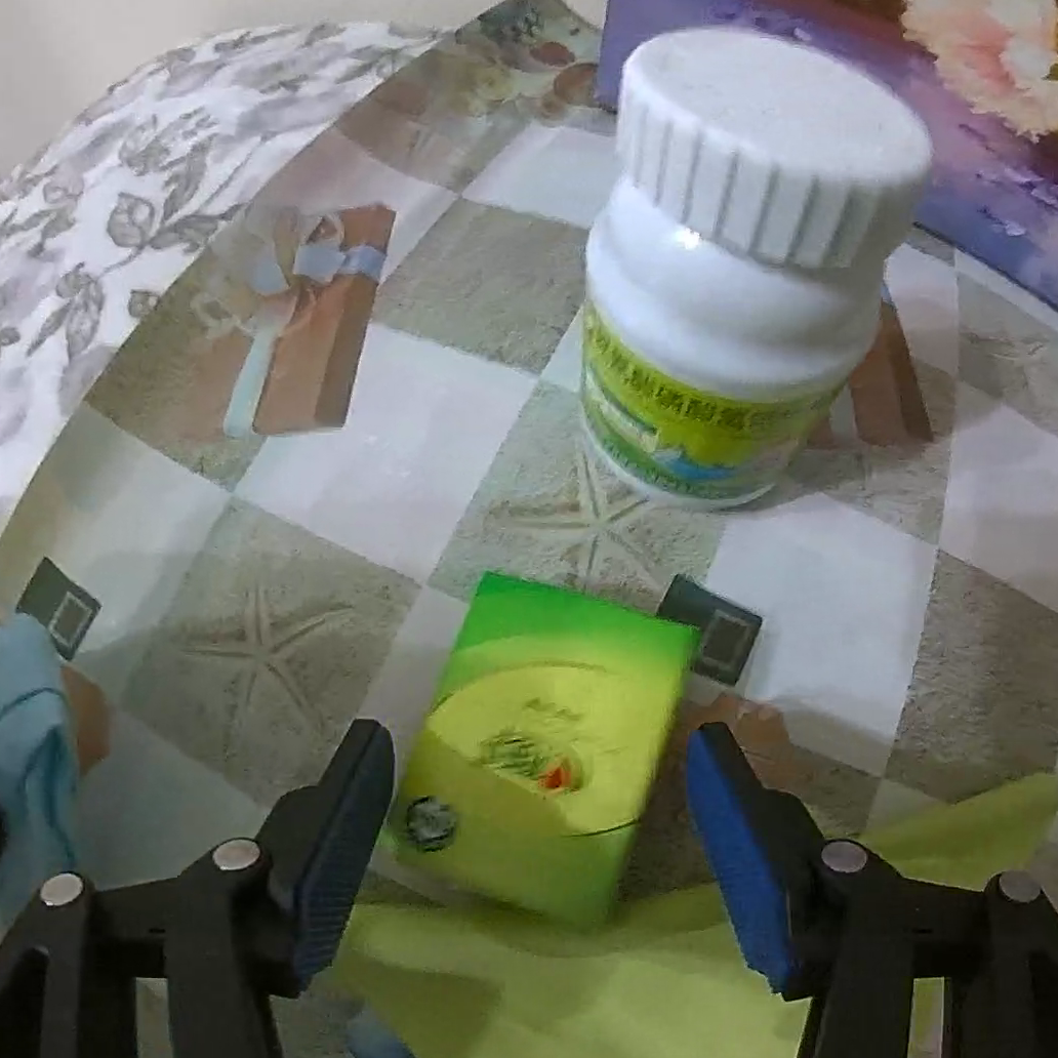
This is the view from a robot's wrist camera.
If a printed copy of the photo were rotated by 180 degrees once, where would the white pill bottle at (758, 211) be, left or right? Left.
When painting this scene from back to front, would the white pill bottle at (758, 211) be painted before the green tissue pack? No.
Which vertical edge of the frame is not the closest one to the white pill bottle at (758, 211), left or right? Left.
